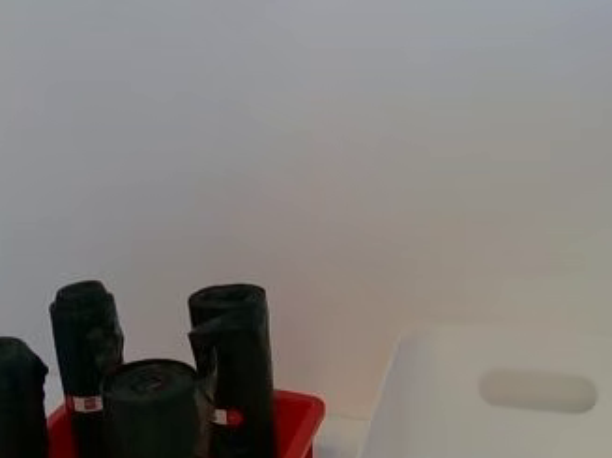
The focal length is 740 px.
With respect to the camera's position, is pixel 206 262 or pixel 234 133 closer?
pixel 234 133

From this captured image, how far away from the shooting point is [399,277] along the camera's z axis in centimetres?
56.1

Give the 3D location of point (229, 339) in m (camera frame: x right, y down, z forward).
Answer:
(-0.044, 0.064, 0.424)

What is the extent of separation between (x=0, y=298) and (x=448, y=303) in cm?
41.0

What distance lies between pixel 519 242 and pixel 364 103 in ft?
0.487

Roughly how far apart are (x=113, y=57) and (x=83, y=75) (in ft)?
0.103

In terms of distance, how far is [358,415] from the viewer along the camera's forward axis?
607 millimetres

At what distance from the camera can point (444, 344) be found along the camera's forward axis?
506 millimetres

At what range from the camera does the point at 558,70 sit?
49.1 cm

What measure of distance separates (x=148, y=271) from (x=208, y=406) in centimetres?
29.3

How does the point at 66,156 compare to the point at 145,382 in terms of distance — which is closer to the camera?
the point at 145,382

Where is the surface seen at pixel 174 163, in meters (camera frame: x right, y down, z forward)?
(-0.103, -0.051, 0.591)

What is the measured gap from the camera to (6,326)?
0.689 metres

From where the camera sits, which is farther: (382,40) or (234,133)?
(234,133)

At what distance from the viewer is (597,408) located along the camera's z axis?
0.487 metres

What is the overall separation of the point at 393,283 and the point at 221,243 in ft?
0.468

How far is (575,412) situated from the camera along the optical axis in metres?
0.494

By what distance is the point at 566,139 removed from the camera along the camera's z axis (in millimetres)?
500

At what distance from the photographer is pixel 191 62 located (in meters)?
0.564

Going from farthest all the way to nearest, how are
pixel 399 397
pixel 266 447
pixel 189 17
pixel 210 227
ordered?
pixel 210 227 → pixel 189 17 → pixel 399 397 → pixel 266 447

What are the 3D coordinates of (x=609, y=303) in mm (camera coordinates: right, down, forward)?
(216, 54, 520)

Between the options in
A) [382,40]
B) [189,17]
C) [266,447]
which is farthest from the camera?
[189,17]

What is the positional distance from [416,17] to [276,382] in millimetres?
311
